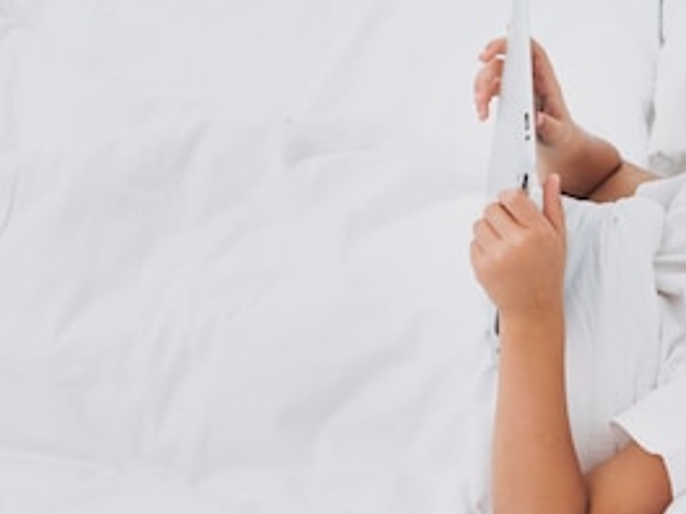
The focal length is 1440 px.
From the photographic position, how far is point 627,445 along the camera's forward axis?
1082mm

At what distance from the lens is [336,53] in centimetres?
149

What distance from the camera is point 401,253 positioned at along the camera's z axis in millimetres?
1178

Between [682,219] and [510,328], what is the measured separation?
0.80 ft

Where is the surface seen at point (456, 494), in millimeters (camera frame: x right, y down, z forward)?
(83, 174, 1050)

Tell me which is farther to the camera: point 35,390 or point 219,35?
point 219,35

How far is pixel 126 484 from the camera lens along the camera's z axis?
1.08 metres

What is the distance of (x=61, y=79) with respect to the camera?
1.42 metres

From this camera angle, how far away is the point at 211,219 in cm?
122

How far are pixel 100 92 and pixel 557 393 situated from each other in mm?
600

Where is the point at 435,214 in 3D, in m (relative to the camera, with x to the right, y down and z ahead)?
(0.08, -0.04, 1.21)

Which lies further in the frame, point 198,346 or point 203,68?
point 203,68

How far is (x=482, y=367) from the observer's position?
113 cm

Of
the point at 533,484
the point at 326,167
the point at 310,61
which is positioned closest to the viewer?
the point at 533,484

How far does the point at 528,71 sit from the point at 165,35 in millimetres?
567

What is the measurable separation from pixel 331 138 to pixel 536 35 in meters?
0.30

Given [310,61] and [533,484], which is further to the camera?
[310,61]

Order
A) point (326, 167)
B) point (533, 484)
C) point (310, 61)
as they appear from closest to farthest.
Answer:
point (533, 484), point (326, 167), point (310, 61)

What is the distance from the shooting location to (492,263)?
1030 millimetres

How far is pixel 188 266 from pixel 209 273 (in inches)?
0.8

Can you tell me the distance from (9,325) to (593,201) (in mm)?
533

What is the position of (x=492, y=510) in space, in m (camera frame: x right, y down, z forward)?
(0.11, 0.19, 1.05)

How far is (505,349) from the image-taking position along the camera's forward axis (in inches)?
41.1
